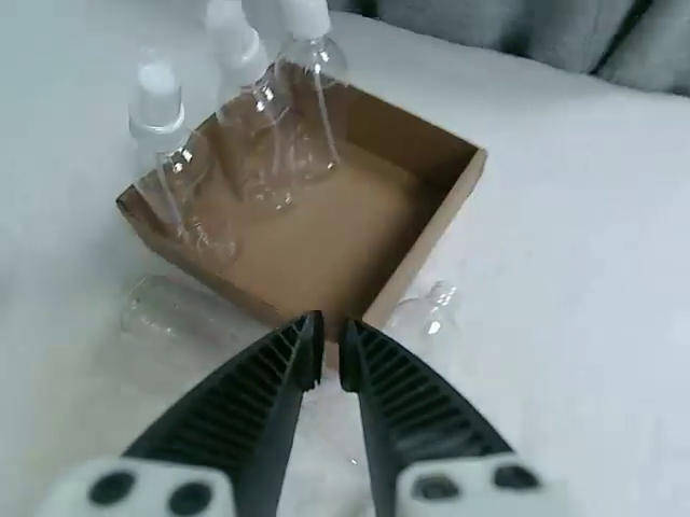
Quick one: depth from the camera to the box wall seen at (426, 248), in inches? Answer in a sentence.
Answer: In camera coordinates, the box wall seen at (426, 248) has a depth of 11 in.
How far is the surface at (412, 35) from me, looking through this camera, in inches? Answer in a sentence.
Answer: The camera is separated from the surface at (412, 35) by 16 in.
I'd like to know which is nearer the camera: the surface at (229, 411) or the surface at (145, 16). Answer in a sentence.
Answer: Looking at the surface at (229, 411) and the surface at (145, 16), the camera sits closer to the surface at (229, 411).
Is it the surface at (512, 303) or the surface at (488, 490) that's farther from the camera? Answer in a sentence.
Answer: Measured from the camera, the farther of the surface at (512, 303) and the surface at (488, 490) is the surface at (512, 303).
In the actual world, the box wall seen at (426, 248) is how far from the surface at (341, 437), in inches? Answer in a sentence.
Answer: The distance separating the box wall seen at (426, 248) and the surface at (341, 437) is roughly 4 in.
